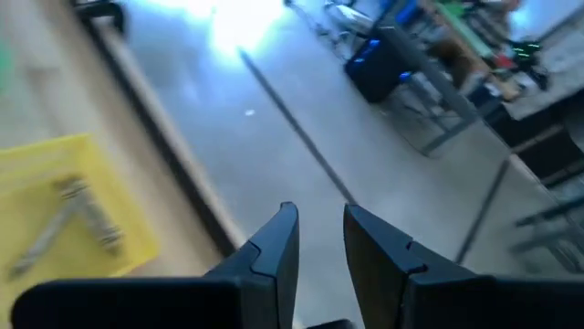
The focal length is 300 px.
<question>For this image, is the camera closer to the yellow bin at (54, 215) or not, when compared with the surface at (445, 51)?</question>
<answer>yes</answer>
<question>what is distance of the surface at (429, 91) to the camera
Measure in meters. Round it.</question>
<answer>3.10 meters</answer>
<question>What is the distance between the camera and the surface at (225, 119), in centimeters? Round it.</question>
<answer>175 centimeters</answer>
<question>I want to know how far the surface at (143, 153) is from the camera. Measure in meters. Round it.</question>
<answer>0.39 meters</answer>
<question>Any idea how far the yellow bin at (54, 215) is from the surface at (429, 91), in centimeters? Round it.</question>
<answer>334 centimeters</answer>
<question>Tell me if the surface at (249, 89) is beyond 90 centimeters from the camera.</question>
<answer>yes</answer>
